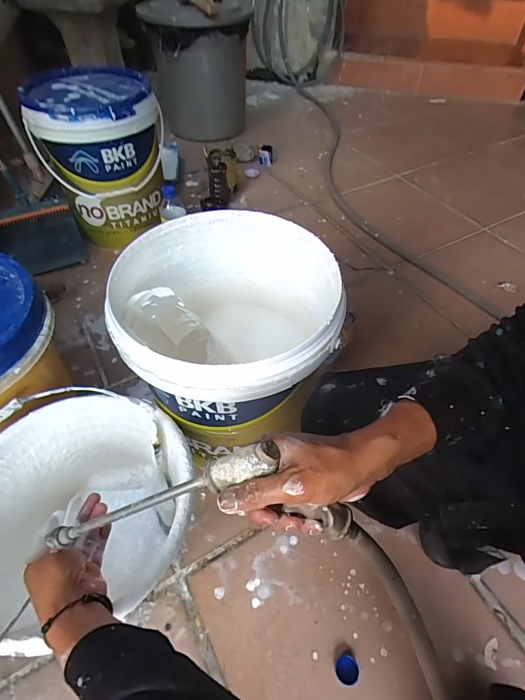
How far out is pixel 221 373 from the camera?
40.0cm

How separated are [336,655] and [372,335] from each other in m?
0.603

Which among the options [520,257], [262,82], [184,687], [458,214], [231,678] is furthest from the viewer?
[262,82]

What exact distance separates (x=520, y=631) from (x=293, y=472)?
21.16 inches

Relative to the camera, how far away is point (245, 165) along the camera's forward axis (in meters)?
1.368

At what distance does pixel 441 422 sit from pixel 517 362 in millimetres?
93

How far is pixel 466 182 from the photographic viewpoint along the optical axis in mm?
1249

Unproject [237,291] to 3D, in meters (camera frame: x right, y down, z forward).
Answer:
(-0.047, -0.108, 0.688)

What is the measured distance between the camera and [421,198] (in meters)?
1.241

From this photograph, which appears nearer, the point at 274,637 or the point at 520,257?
the point at 274,637

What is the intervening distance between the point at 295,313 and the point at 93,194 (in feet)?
2.153

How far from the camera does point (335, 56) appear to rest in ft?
5.767

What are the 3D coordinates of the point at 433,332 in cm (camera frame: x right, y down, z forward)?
(41.4, -4.1, 90.1)

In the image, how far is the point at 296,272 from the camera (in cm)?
61.6

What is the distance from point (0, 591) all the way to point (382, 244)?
1095mm

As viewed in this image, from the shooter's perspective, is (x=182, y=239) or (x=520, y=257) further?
(x=520, y=257)

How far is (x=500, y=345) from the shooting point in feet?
1.182

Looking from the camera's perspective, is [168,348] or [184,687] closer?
[184,687]

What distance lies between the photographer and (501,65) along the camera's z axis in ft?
5.666

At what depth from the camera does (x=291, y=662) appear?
520mm

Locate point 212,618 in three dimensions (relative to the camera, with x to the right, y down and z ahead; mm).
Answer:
(-74, 397, 550)

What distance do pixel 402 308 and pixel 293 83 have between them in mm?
1489

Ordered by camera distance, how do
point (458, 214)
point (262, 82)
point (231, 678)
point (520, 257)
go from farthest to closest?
1. point (262, 82)
2. point (458, 214)
3. point (520, 257)
4. point (231, 678)
